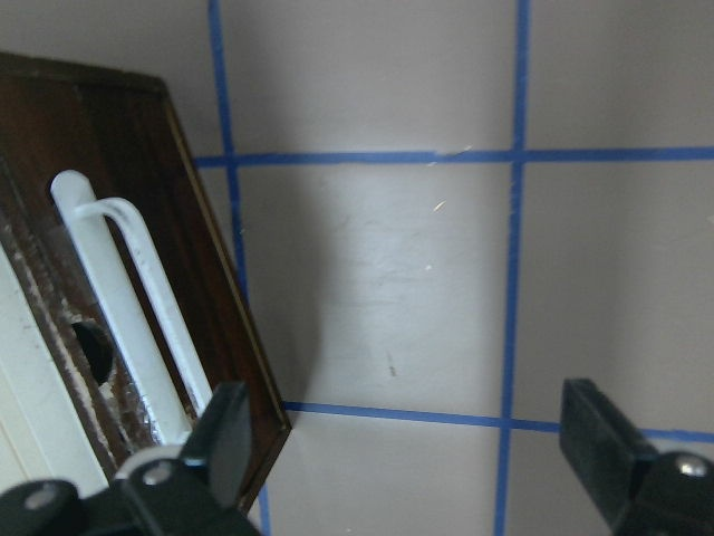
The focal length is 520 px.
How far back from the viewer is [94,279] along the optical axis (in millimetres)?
300

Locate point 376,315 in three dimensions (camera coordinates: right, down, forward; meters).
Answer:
(0.009, 0.043, 0.459)

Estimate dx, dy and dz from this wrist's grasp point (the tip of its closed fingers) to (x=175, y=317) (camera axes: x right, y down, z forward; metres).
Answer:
(-0.126, -0.008, 0.155)

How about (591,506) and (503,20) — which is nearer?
(503,20)

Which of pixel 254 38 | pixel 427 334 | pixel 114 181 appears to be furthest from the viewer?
pixel 427 334

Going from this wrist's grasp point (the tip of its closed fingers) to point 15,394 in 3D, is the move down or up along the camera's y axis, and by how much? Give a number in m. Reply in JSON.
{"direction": "down", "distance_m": 0.023}

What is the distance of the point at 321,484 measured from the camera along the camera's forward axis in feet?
1.700

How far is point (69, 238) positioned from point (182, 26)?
21.8cm

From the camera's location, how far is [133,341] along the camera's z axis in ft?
1.040

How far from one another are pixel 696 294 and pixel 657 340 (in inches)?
1.83

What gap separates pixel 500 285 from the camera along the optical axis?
43.3cm

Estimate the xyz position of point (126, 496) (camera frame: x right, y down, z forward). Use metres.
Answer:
(-0.043, 0.041, 0.093)

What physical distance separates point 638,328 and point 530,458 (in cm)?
15.1

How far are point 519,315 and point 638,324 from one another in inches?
3.70

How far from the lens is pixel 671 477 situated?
98 mm

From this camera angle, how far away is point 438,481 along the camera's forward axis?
49.4 centimetres

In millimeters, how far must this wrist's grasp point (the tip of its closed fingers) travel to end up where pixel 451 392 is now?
323

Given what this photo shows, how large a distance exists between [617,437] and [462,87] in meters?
0.333

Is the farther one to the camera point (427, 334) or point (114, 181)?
point (427, 334)

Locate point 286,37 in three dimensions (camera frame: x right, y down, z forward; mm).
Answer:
(-63, -180, 409)

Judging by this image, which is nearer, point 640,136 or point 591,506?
point 640,136

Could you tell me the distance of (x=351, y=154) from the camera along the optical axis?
1.393 feet

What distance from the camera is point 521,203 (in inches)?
16.25

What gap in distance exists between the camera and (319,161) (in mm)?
431

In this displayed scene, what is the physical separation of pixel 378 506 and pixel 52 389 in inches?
13.65

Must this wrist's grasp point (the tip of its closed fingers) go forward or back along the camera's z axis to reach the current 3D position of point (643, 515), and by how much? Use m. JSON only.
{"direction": "back", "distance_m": 0.078}

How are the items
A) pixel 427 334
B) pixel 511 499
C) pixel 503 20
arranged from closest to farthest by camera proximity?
pixel 503 20
pixel 427 334
pixel 511 499
